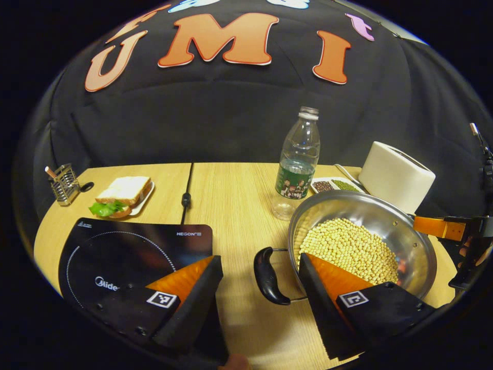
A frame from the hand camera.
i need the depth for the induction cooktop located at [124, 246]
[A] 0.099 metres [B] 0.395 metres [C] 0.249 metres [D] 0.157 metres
[D]
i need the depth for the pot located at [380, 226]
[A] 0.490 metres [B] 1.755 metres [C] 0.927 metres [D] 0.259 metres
[D]
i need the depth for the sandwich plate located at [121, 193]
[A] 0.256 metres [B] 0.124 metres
[A]
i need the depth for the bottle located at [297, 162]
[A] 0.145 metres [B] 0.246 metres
[B]
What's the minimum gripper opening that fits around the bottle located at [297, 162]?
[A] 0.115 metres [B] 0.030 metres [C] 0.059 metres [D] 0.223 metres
[C]
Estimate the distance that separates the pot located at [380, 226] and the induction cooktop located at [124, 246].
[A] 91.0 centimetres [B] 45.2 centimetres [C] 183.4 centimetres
[B]
